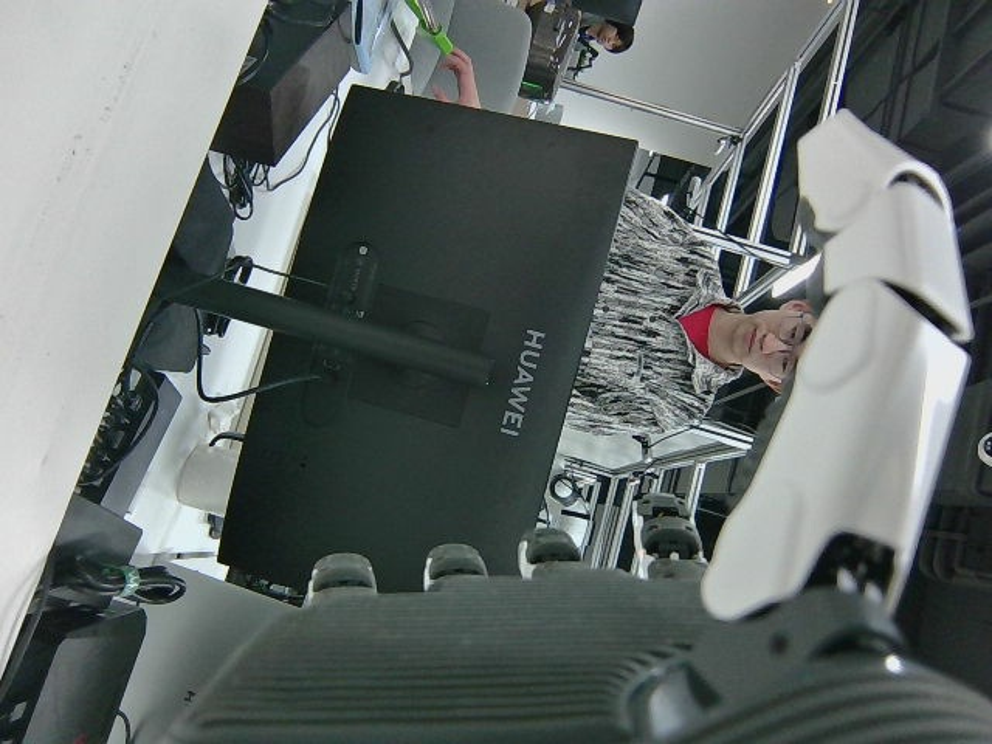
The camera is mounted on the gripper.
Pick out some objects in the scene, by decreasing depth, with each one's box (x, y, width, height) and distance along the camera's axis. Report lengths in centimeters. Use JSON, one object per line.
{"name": "black cable", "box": [220, 155, 48, 65], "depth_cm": 77.8}
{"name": "black computer monitor", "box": [220, 88, 416, 503], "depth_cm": 72.8}
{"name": "black cable", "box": [65, 556, 121, 48], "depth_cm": 67.4}
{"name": "black cable", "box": [0, 550, 56, 151], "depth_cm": 54.5}

